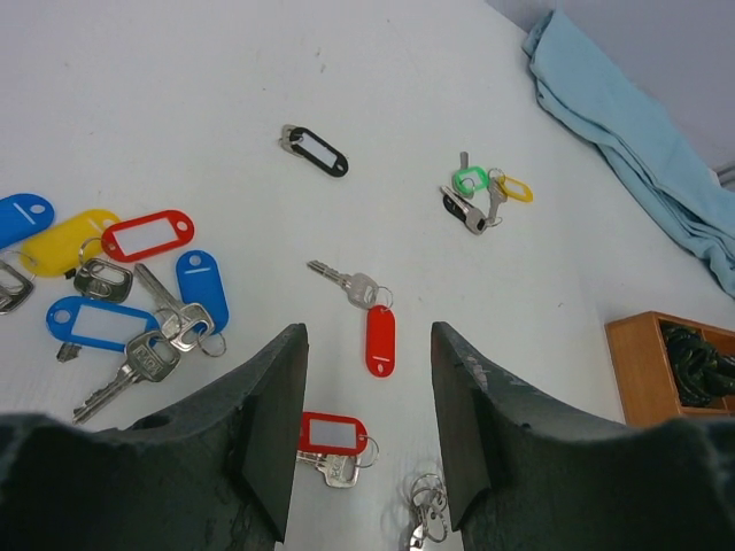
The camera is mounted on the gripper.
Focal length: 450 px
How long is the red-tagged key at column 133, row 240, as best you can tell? Approximately 4.8 cm.
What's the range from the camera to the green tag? Approximately 40.5 cm.
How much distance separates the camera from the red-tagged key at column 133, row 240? Approximately 23.6 cm.
